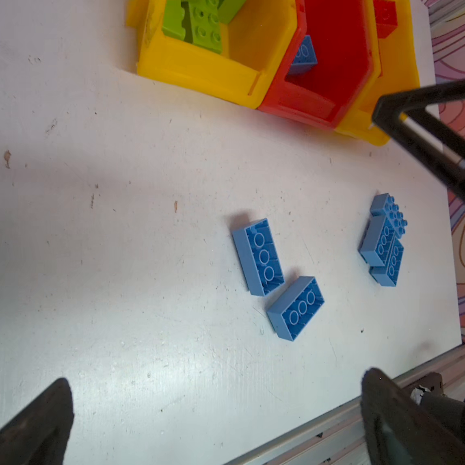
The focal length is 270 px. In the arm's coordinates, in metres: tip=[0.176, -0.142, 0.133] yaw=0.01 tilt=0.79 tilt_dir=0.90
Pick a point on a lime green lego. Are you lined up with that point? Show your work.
Lime green lego: at (174, 31)
Going straight down, the gripper lands at: (105, 332)
Gap right in the picture ≈ 0.034 m
Gap up in the picture ≈ 0.216 m
Picture right, in the arm's axes = (cos(yaw), sin(yaw)) = (cos(0.01), sin(0.01)) = (1.000, 0.010)
Picture up, in the arm's axes = (-sin(yaw), cos(yaw)) = (-0.010, 1.000)
Move = gap right × picture right + gap up × picture up = 0.034 × (1.000, 0.010) + 0.216 × (-0.010, 1.000) = (0.032, 0.216) m
Goal = tip + move = (0.176, -0.142) + (0.032, 0.216) = (0.208, 0.074) m
Distance to move = √(0.032² + 0.216²) = 0.218 m
Lined up (within 0.02 m)? 0.218 ≥ 0.02, so no
